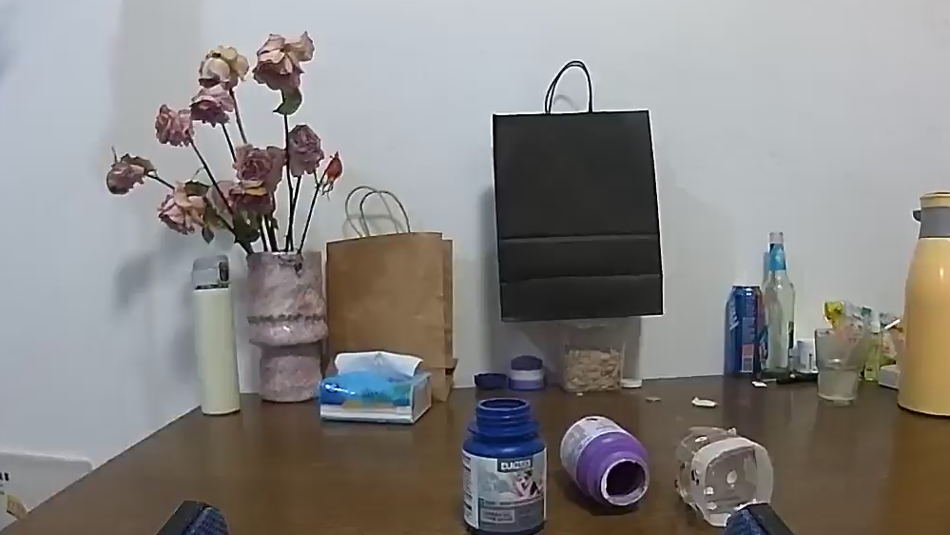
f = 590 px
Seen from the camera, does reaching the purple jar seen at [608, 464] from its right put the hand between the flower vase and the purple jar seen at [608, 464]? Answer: No.
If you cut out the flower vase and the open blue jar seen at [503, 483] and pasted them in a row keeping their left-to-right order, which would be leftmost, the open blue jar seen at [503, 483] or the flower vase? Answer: The flower vase.
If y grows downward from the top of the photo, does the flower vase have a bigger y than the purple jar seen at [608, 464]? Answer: No.
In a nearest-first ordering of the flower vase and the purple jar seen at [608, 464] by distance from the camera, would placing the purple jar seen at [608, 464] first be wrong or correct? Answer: Correct.
